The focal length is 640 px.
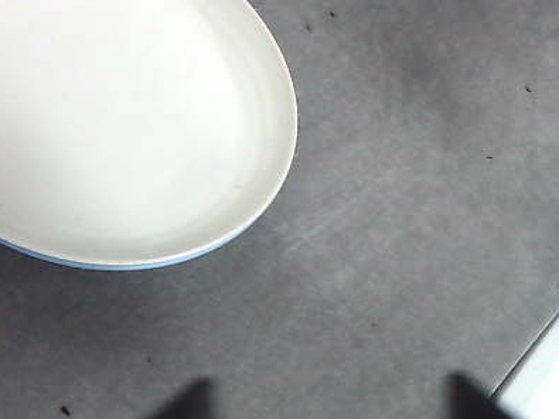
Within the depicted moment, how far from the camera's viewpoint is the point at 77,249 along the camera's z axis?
1.020ft

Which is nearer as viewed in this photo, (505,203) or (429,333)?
(429,333)

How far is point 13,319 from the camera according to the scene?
1.009 feet

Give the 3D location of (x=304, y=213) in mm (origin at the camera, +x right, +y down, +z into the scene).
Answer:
(15, 2, 384)

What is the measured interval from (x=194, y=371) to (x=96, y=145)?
12.7cm

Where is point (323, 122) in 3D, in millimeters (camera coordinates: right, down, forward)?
(28, -56, 413)

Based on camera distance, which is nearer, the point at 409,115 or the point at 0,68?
the point at 0,68

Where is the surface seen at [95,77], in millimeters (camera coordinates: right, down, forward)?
(-98, -71, 359)

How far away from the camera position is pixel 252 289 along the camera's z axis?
35.4 cm

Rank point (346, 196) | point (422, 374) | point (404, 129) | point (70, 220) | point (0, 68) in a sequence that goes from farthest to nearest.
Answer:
point (404, 129) → point (346, 196) → point (422, 374) → point (0, 68) → point (70, 220)

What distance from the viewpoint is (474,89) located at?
18.51 inches

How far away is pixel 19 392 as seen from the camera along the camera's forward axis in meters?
0.296

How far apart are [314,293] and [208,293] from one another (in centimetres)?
6.1

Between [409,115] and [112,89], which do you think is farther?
[409,115]

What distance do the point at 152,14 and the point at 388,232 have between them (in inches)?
7.46

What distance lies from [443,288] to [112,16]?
0.251 meters

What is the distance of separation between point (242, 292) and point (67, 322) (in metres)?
0.089

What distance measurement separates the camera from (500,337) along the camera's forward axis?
1.297 feet

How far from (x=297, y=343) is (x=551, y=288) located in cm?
19.1

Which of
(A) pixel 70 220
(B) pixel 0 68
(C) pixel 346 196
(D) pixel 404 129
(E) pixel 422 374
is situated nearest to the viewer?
(A) pixel 70 220

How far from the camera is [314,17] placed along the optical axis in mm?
442

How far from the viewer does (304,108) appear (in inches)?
16.26

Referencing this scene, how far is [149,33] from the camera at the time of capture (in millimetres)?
380
